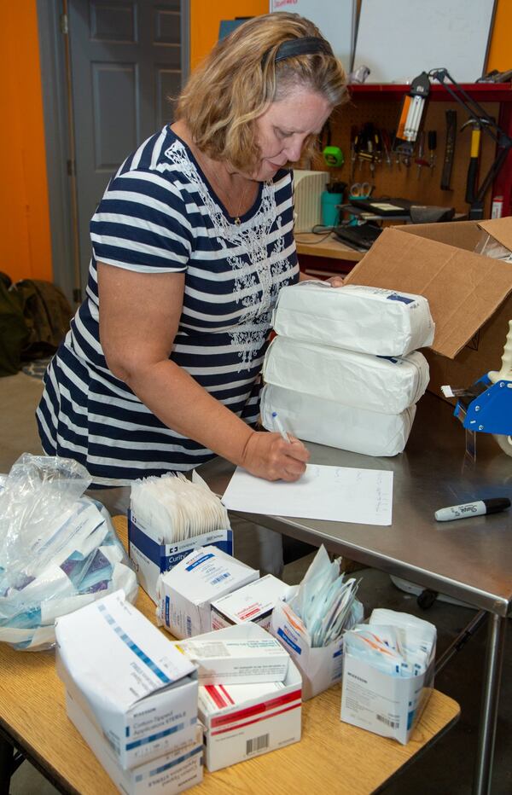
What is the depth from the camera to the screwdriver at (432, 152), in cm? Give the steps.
Opposite edges: (432, 130), (432, 168)
True size across the line of sight ≈ 15.7 cm
Size in pixels = 168 - 130 = 38 px
Focal length ≈ 780 px
Distance = focal length · true size / size in pixels = 780 · 15.7 / 38 = 322.3 cm
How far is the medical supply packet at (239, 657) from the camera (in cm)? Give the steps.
Opposite edges: (184, 655), (286, 651)
True size across the line of sight ≈ 11.1 cm
Size in pixels = √((286 - 184)² + (655 - 651)²) = 102 px
Distance = focal length · true size / size in pixels = 780 · 11.1 / 102 = 84.9 cm
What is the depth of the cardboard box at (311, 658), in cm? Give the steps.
Opposite edges: (283, 601), (327, 690)
True size across the line of sight ≈ 11.7 cm
Size in pixels = √((327 - 283)² + (690 - 601)²) = 99 px
Distance = focal length · true size / size in pixels = 780 · 11.7 / 99 = 92.2 cm
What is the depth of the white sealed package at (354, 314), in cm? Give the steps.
Opposite edges: (275, 306), (435, 332)
True size across the line of sight ≈ 28.7 cm
Size in pixels = √((435 - 275)² + (332 - 306)²) = 162 px
Distance = focal length · true size / size in pixels = 780 · 28.7 / 162 = 138.2 cm
